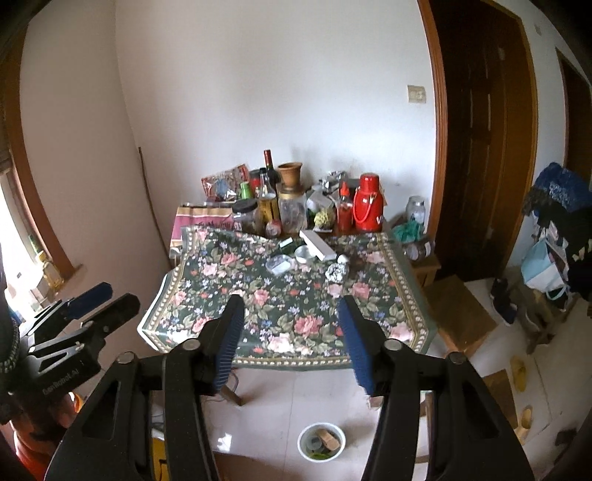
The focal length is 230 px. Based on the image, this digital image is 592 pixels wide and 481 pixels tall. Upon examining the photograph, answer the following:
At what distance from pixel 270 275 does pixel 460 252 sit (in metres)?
1.854

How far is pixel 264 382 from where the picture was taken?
1.016 m

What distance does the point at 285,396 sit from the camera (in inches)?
37.10

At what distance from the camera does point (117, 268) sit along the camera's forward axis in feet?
2.780

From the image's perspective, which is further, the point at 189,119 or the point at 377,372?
the point at 189,119

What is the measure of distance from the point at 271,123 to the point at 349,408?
4.395ft

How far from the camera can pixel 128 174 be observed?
91.8cm

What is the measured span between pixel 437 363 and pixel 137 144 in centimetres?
137.2

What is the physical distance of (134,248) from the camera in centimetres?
97.1

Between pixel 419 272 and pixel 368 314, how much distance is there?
0.643 meters

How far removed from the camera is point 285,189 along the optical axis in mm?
752

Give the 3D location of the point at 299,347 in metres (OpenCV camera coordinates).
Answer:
(0.020, 0.214, 0.441)

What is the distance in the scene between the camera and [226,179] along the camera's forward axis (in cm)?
101.6

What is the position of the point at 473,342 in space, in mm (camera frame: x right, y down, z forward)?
(655, 346, 557)

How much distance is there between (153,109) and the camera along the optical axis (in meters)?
0.841

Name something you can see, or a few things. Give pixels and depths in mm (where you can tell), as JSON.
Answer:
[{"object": "small round tin", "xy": [307, 252], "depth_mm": 688}, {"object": "wooden stool", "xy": [459, 315], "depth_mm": 665}, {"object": "clear plastic lid", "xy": [280, 265]}, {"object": "flowered cloth", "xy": [374, 307], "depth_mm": 485}, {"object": "crumpled silvery wrapper", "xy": [337, 273], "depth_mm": 565}, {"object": "red thermos", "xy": [367, 204], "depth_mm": 687}]

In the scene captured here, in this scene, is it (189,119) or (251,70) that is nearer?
(251,70)

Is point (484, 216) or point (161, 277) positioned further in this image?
point (484, 216)
